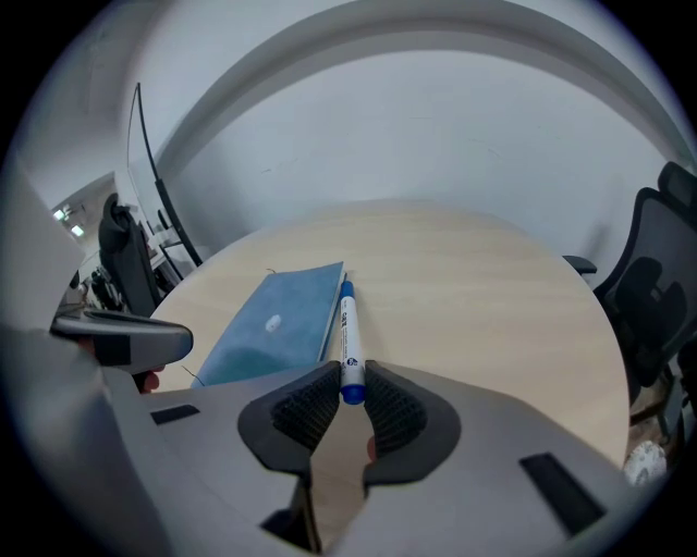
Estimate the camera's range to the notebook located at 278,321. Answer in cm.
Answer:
Approximately 18.7 cm.
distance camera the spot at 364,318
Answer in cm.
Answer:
Approximately 18.2 cm.
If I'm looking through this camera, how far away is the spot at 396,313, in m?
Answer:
Approximately 0.177 m.
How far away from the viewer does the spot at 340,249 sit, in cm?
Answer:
Approximately 32.9 cm.
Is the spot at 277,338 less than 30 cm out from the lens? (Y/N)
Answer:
Y.
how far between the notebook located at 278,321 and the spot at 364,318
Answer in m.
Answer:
Approximately 0.104 m.
